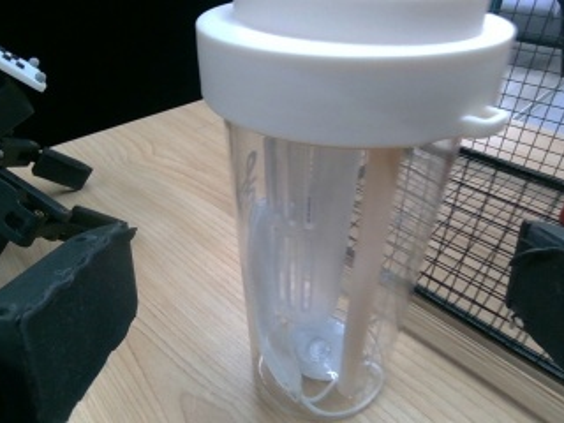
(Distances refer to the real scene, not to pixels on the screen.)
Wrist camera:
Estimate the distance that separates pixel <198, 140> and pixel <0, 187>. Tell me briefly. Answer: approx 21.1 centimetres
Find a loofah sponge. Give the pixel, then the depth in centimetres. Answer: I don't see the loofah sponge anywhere in the frame.
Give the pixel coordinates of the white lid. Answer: <349, 92>
